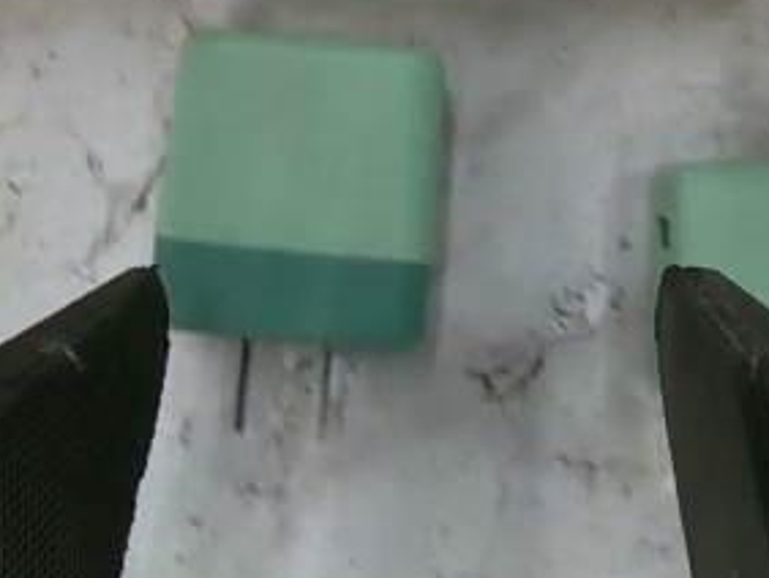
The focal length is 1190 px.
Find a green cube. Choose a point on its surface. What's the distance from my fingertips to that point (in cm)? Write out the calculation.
Where the fingertips would meet: pixel (411, 295), depth ≈ 14.9 cm
Green cube: pixel (309, 145), depth ≈ 17.3 cm
Forward = object depth − fingertip depth = 17.3 − 14.9 = 2.4 cm
Right of the fingertips ≈ -1.6 cm
Down from the fingertips ≈ -1.9 cm
Total distance = √(forward² + right² + down²) = √(2.4² + (-1.6)² + (-1.9)²) = 3.5 cm
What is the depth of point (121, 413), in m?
0.128
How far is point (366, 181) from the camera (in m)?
0.173
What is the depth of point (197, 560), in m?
0.197
